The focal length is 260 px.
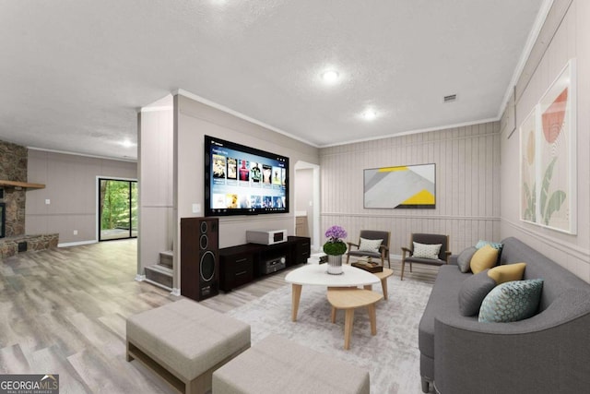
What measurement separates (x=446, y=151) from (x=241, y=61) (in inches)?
170

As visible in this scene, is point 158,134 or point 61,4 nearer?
point 61,4

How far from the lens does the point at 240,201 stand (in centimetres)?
436

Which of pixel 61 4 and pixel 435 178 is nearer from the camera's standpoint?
pixel 61 4

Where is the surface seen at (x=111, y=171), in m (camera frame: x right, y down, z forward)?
(-5.88, -0.83, 8.30)

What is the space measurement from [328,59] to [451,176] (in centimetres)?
376

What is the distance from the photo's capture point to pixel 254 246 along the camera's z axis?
14.0 feet

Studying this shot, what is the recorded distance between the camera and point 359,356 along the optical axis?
212 centimetres

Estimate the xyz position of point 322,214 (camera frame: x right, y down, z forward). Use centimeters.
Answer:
(71, 46, 677)

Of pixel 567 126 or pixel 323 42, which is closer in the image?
pixel 567 126

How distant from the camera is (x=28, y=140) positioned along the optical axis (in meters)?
6.14

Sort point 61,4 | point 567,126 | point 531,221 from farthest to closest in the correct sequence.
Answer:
1. point 531,221
2. point 61,4
3. point 567,126

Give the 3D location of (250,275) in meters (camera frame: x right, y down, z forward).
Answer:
(-0.68, 1.19, 3.95)

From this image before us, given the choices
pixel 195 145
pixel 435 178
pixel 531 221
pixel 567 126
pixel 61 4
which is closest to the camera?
pixel 567 126

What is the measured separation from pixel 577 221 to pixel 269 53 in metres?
2.74

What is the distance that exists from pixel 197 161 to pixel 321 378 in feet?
10.6

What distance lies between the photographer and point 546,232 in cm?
209

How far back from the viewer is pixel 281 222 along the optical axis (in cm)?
549

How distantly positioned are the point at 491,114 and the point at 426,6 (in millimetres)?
3434

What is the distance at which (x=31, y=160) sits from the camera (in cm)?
682

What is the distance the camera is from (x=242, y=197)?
4414mm

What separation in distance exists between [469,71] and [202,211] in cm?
387

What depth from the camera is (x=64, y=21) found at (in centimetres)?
217
